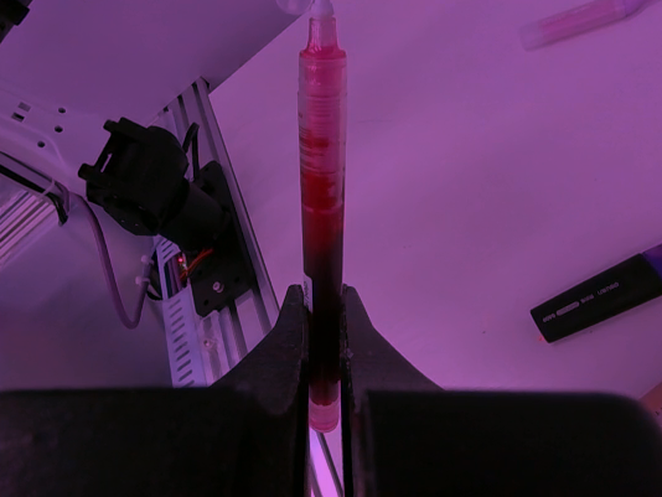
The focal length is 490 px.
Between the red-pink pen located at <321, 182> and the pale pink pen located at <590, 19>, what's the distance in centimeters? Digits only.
39.4
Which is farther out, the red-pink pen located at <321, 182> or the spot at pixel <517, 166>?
spot at pixel <517, 166>
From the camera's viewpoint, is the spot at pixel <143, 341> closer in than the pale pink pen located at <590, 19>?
no
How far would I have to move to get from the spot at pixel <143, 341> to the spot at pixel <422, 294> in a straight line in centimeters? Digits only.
31.6
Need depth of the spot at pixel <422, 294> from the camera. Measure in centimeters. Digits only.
36.6
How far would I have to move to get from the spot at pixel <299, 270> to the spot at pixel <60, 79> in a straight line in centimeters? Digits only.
48.2
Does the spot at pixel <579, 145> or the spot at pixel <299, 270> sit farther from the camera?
spot at pixel <299, 270>
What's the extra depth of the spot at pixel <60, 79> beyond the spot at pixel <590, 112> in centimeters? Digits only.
30.5
